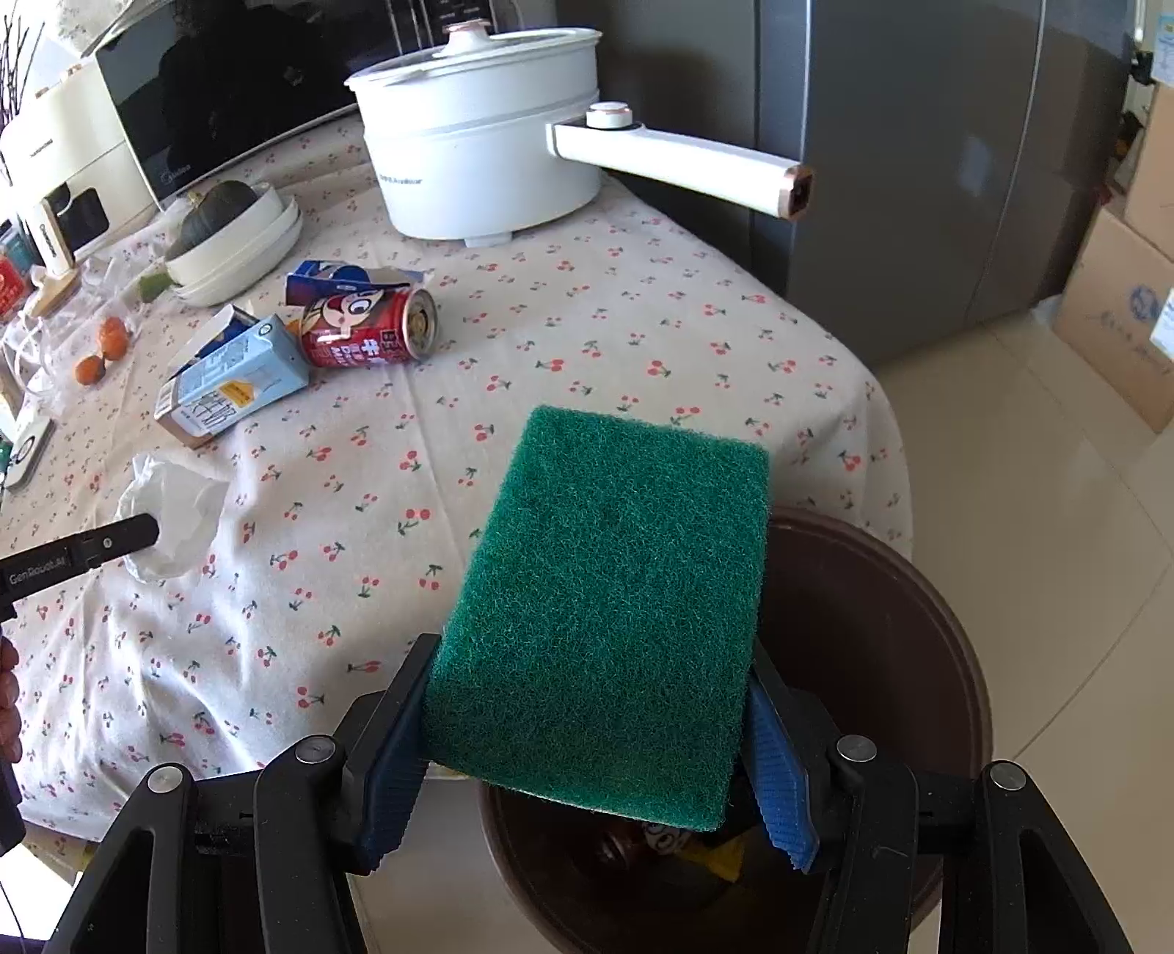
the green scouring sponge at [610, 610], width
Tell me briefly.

62mm wide.

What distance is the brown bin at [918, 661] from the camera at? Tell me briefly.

249mm or so.

